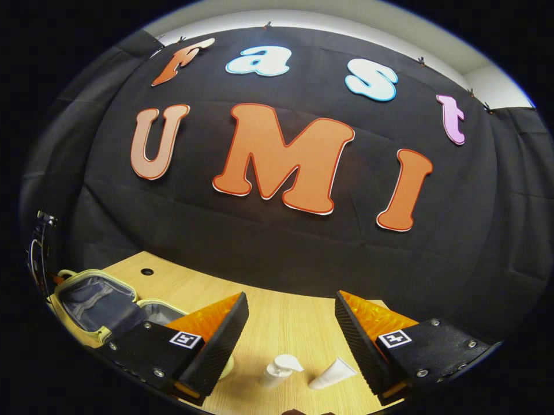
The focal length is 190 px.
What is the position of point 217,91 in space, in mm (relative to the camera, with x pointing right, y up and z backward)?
(-200, 429, -470)

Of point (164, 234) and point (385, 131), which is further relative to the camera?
point (164, 234)

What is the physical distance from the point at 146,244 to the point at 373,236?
2.810 feet

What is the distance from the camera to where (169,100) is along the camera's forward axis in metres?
0.476

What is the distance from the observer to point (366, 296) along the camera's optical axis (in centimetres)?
58.1

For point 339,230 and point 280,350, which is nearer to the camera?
point 280,350

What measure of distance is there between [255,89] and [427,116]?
608 mm

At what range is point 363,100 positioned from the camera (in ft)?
1.457

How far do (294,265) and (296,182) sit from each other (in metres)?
0.297

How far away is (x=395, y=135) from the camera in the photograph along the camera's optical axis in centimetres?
45.5

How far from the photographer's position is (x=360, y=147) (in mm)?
469

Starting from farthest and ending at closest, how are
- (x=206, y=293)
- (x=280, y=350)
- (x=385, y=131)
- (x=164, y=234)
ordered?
(x=164, y=234)
(x=206, y=293)
(x=385, y=131)
(x=280, y=350)

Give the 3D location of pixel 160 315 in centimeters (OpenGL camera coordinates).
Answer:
(-30.9, -31.0, -32.8)

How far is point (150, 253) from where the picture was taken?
0.648 m

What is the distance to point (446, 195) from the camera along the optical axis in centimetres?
46.9

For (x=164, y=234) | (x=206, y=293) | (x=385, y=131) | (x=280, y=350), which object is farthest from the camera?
(x=164, y=234)

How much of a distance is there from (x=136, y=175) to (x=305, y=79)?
690mm

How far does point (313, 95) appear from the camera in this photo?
0.457m

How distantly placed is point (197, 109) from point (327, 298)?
888 mm

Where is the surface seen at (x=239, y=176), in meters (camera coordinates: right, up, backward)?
(-0.105, 0.097, -0.502)

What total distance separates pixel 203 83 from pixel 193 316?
0.707m

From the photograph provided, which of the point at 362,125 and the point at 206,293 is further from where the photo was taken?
the point at 206,293

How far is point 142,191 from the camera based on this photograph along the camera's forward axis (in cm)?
54.6
